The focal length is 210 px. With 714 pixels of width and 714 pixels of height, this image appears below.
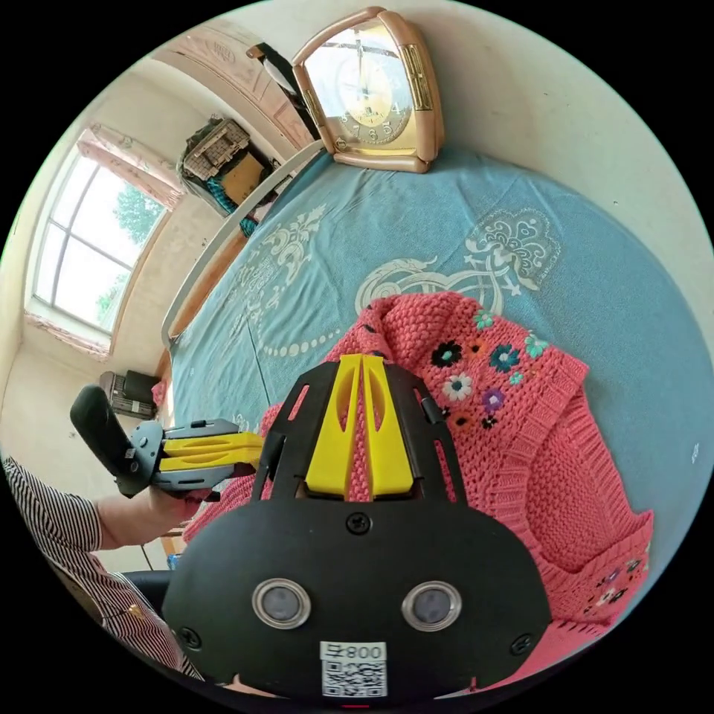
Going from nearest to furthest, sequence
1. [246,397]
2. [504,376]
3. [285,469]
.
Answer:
[285,469], [504,376], [246,397]

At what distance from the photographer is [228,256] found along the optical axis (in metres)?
2.055

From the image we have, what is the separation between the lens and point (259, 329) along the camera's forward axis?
13.83 inches

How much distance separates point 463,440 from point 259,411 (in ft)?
0.915

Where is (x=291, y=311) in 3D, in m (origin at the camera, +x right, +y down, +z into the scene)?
(-0.108, -0.084, 0.318)

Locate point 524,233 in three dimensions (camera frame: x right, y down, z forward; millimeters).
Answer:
(190, -149, 166)

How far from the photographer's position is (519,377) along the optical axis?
13.8 cm

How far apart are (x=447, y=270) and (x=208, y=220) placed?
2.775 meters

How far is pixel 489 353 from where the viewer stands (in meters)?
0.155

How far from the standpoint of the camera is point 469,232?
0.660ft

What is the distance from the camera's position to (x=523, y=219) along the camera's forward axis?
16.8 centimetres

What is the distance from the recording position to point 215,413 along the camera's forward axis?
36.0 centimetres

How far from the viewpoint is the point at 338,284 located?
28.3cm

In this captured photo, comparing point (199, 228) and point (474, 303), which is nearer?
point (474, 303)

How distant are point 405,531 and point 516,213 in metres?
0.322

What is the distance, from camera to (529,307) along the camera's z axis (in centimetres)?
15.4

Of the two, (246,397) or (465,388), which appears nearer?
(465,388)

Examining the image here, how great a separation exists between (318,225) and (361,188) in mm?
116

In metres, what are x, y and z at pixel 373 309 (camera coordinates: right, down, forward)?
(0.014, -0.054, 0.200)

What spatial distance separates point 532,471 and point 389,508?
0.155 m

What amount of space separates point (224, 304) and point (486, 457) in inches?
23.67

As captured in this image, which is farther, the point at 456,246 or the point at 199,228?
the point at 199,228

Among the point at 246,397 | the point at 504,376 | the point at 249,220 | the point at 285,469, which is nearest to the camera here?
the point at 285,469
